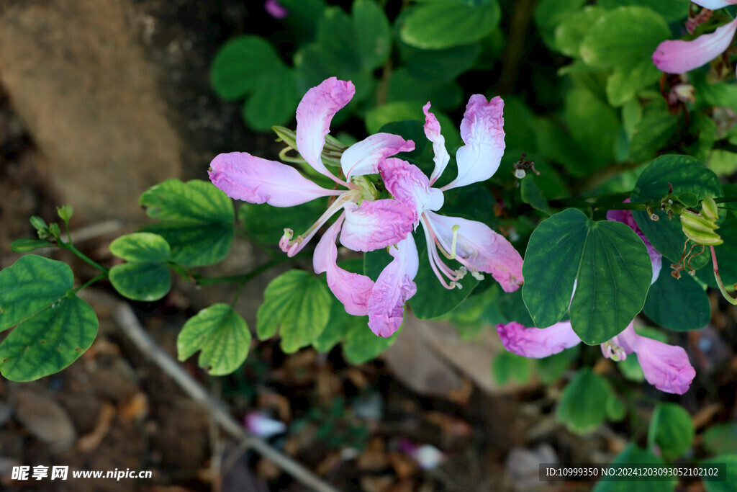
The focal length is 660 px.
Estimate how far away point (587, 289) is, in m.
0.269
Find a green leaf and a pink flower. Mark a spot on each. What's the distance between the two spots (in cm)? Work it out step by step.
Green leaf: pixel (594, 272), depth ≈ 27.2 cm
Pink flower: pixel (443, 227), depth ≈ 28.0 cm
Gap in the image plane ≈ 6.3 cm
Depth gap = 28.0 − 27.2 = 0.8 cm
Total distance = √(gap in the image plane² + depth gap²) = √(6.3² + 0.8²) = 6.4 cm
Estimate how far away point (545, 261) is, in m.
0.269
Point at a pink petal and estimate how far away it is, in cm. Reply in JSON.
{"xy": [263, 180], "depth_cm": 25.7}
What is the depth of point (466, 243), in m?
0.283
